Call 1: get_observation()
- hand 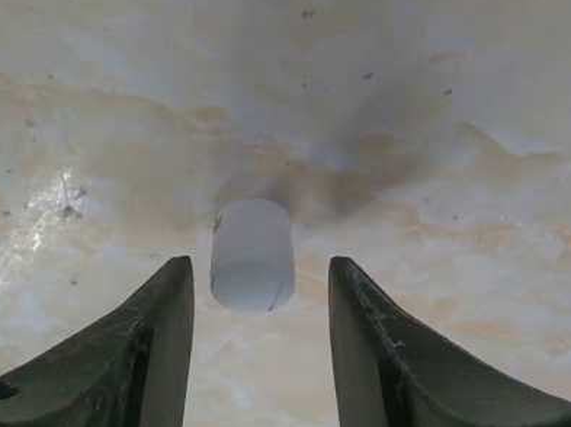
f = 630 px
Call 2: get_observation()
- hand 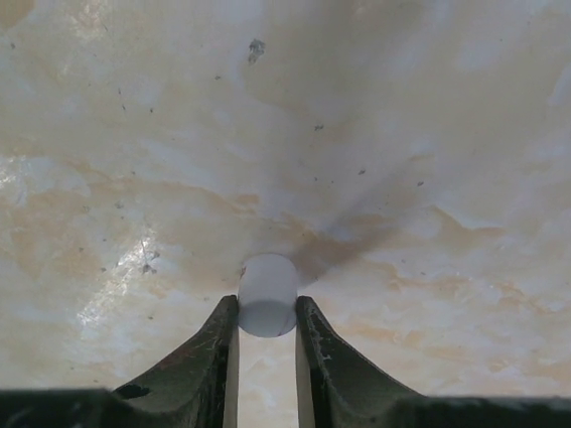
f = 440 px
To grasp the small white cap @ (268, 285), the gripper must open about 1.8 cm.
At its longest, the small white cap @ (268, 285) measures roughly 2.8 cm.
